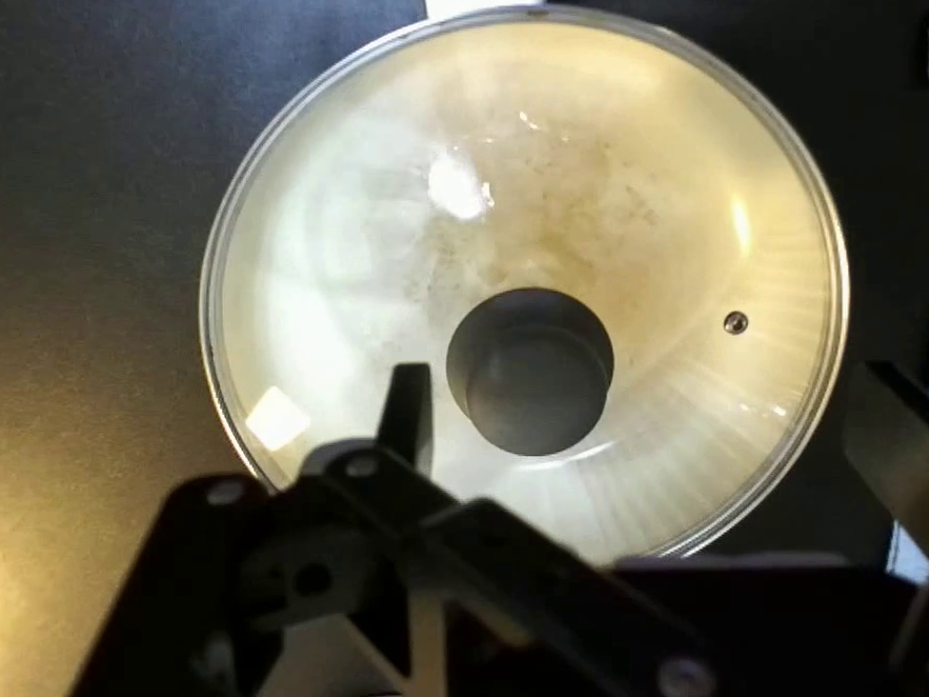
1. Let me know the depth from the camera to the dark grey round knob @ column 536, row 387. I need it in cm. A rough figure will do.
approximately 27 cm
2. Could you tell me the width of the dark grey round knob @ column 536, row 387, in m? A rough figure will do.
approximately 0.06 m
